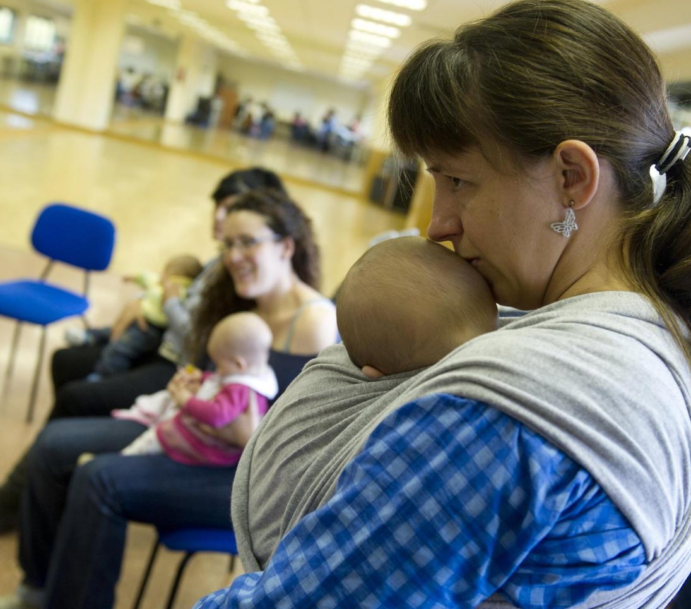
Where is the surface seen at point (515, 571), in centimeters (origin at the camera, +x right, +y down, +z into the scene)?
(17, 26, 76)

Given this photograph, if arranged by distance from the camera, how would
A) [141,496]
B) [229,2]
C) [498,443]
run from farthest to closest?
[229,2] > [141,496] > [498,443]

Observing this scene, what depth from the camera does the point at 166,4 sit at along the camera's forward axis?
58.5 ft

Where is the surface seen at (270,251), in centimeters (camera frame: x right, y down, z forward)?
(-26, -18, 267)

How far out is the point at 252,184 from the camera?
354cm

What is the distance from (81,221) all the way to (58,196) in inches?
213

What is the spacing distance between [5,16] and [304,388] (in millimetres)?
31723

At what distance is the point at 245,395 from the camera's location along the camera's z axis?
216 centimetres

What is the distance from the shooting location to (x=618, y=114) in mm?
853

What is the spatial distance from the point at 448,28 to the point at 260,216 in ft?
5.82

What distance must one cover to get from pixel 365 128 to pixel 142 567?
1078 inches

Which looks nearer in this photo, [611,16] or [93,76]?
[611,16]

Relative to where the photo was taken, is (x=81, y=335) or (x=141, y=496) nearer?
(x=141, y=496)

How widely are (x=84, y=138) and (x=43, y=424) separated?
14.1 metres

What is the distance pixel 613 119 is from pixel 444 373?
340mm

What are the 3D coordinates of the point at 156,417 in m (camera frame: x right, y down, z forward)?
(-0.63, 0.38, 2.58)

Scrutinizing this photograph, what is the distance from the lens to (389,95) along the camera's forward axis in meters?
1.01

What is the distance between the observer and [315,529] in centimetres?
77

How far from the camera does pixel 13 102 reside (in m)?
19.3

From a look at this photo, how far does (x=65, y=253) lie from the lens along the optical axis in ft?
13.9

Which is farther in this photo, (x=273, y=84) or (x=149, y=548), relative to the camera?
(x=273, y=84)

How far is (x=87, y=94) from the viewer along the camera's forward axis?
17895 millimetres

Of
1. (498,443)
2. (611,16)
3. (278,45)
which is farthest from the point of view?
(278,45)
